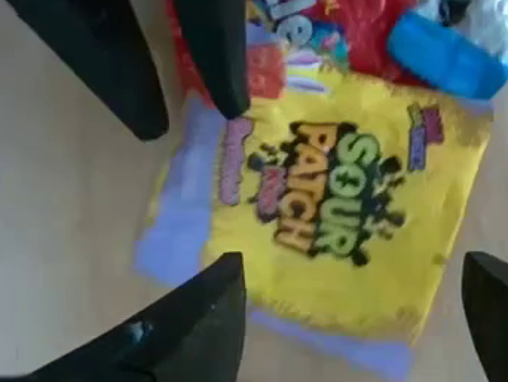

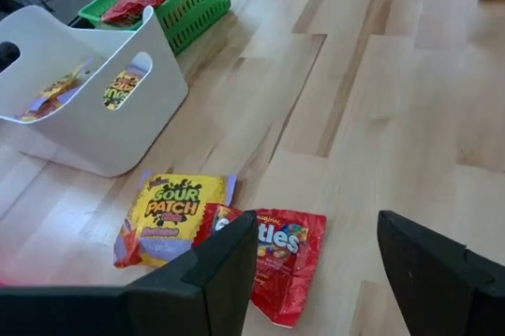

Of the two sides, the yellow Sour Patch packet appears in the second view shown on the left.
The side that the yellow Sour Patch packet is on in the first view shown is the right.
